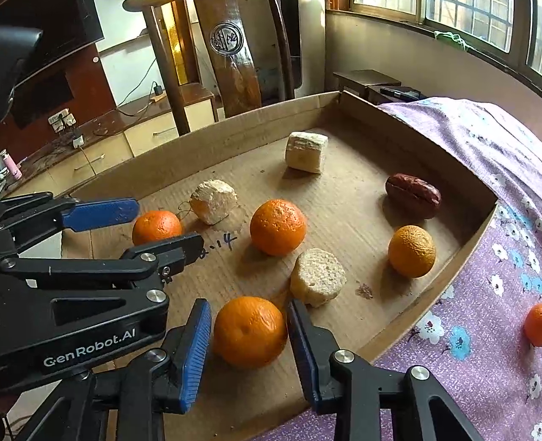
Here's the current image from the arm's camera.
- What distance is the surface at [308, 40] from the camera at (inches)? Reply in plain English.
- Roughly 57.3 in.
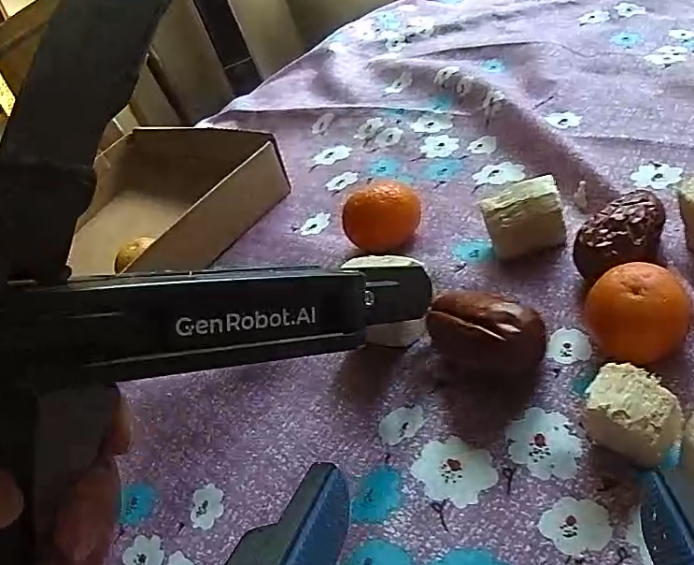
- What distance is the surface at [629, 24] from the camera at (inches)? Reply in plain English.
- Roughly 15.0 in.
